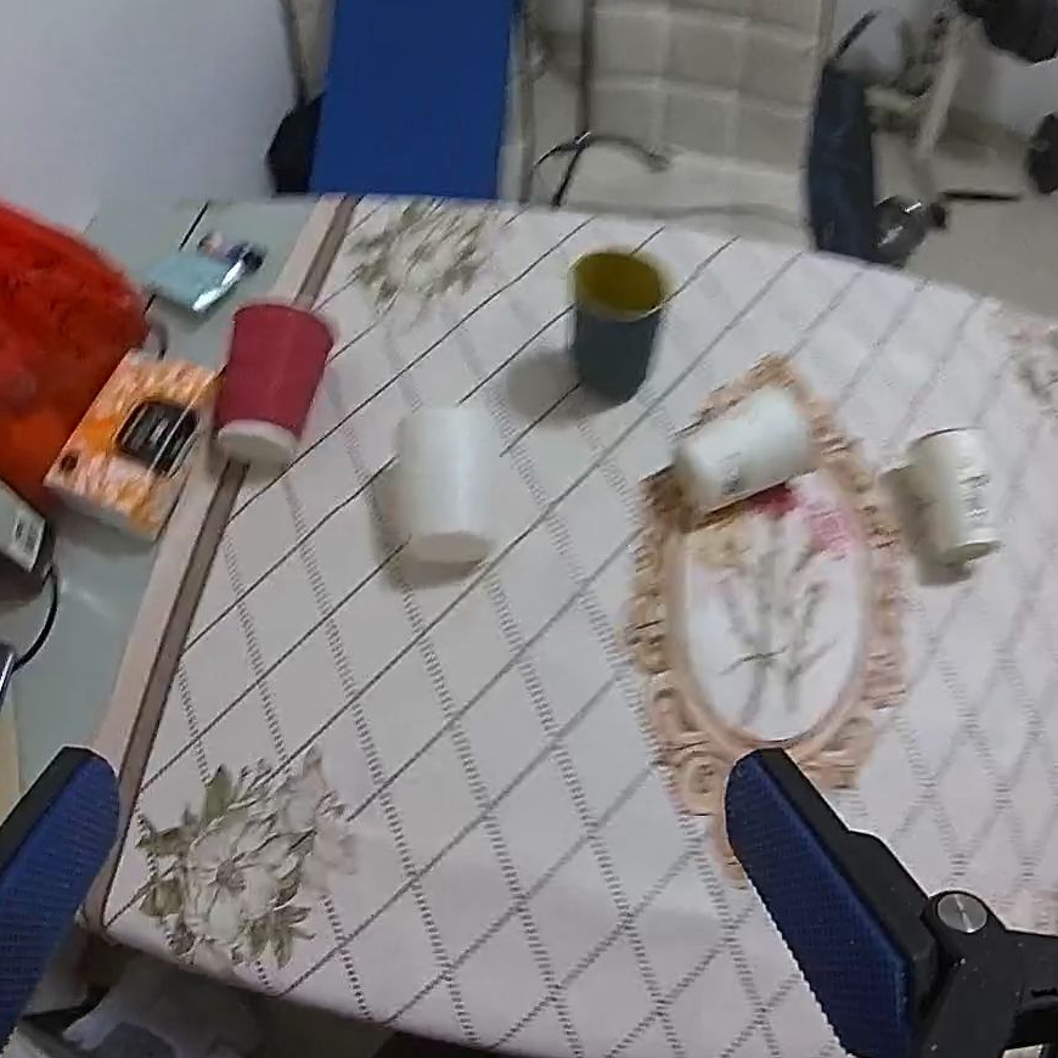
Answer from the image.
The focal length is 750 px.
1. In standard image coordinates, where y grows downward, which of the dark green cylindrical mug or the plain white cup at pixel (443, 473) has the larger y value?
The plain white cup
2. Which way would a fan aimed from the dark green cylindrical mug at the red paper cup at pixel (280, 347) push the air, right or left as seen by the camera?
Left
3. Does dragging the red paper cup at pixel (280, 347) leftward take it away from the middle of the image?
Yes
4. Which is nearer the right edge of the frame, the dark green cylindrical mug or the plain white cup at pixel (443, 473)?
The dark green cylindrical mug
